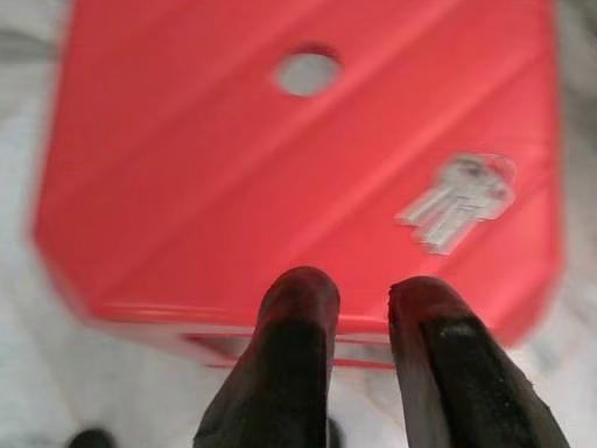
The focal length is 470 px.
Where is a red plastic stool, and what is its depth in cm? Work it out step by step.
Location: (201, 176)
Endpoints: (44, 177), (557, 177)
Span in pixels = 557 − 44 = 513 px
Physical span ≈ 25.4 cm
Depth = focal length × physical span / span in pixels = 470 × 25.4 / 513 = 23.3 cm
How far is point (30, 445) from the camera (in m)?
0.61
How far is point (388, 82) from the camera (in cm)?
23.6
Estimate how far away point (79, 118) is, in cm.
23.5
